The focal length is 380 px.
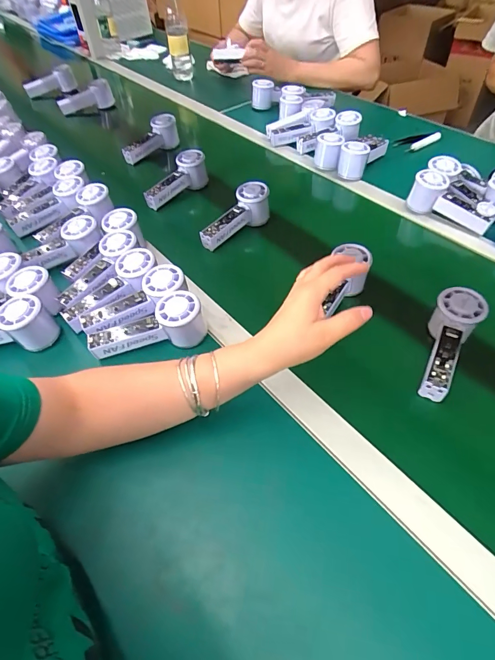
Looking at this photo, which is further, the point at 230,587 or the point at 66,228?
the point at 66,228

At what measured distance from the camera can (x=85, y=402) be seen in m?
0.377

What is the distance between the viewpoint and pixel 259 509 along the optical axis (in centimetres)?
38.4

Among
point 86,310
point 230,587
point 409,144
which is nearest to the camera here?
point 230,587

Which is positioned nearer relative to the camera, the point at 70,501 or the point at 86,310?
the point at 70,501

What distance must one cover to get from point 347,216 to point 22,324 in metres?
0.671

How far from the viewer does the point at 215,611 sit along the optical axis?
0.332 metres

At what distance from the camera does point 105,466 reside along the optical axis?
40.6 centimetres

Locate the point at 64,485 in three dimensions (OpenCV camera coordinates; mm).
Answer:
(-192, 163, 393)

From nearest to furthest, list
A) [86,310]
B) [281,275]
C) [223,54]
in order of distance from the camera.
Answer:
[86,310]
[281,275]
[223,54]

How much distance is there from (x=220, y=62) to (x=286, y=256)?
0.825 metres

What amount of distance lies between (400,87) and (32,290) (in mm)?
2486

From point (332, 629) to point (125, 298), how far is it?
439mm

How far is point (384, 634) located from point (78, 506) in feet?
1.003

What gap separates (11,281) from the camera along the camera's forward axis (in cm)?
51.9

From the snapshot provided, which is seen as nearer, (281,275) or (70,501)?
(70,501)

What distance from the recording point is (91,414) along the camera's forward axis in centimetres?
37.7

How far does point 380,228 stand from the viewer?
0.780 meters

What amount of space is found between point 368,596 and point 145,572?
0.204m

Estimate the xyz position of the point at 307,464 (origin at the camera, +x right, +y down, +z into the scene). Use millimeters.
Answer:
(64, 145, 404)

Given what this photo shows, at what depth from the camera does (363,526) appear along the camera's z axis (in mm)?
366

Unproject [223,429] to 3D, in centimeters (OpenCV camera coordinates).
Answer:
(-2.7, 11.4, 42.8)

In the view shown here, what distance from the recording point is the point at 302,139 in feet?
2.741
